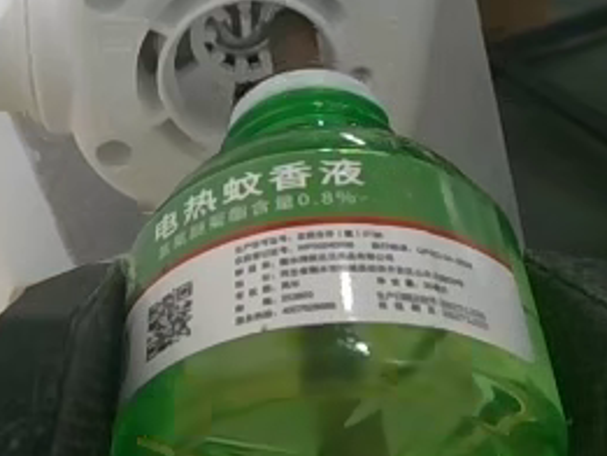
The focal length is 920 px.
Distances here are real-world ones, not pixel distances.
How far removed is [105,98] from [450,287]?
6.3cm

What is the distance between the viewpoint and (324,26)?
0.401 ft

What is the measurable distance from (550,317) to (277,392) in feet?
0.096

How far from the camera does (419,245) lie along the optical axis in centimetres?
7.9

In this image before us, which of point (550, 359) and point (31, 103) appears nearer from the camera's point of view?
point (550, 359)

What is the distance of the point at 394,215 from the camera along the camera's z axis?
80 millimetres

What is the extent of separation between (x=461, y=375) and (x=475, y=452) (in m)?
0.011

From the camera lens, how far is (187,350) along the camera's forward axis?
0.075m

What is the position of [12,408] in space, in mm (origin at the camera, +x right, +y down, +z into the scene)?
(-21, 13, 67)

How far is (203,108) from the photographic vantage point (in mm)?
128

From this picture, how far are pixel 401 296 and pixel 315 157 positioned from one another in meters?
0.017

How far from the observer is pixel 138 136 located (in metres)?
0.127

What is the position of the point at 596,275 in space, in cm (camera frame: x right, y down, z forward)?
(2.6, 0.4, 8.4)

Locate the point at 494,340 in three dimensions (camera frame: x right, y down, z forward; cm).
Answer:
(1.5, 0.9, 7.6)

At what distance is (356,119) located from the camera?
0.097m

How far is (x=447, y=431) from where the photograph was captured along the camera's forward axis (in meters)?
0.078

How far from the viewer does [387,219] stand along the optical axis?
0.080 meters
